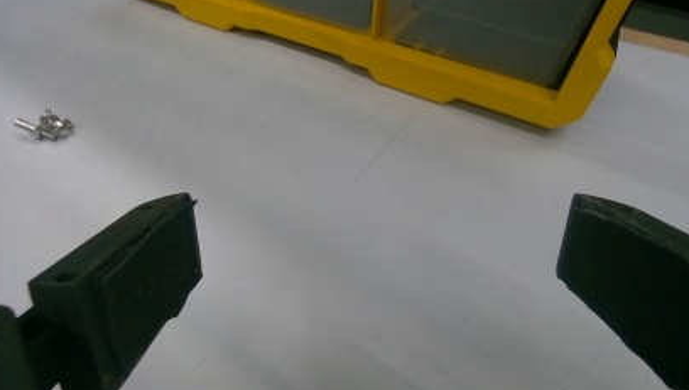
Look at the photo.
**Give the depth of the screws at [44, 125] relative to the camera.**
The range from the camera to the screws at [44, 125] is 8.1 inches.

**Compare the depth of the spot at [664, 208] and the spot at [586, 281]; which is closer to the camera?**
Between the spot at [664, 208] and the spot at [586, 281], the one more in the foreground is the spot at [586, 281].

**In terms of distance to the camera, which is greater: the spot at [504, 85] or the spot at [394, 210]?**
Of the spot at [504, 85] and the spot at [394, 210], the more distant from the viewpoint is the spot at [504, 85].

